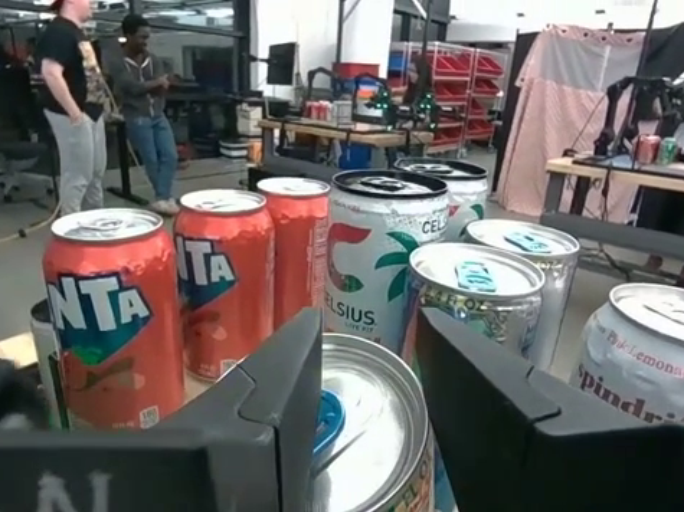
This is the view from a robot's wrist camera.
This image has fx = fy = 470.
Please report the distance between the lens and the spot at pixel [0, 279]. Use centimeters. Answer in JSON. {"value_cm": 192.5}
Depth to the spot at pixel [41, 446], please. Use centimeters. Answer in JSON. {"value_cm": 3.5}
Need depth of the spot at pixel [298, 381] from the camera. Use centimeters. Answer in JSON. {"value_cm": 7.1}
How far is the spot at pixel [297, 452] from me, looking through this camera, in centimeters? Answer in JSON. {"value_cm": 7.0}
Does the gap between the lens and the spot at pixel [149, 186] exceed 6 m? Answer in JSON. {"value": false}
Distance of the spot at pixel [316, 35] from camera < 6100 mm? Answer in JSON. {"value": true}
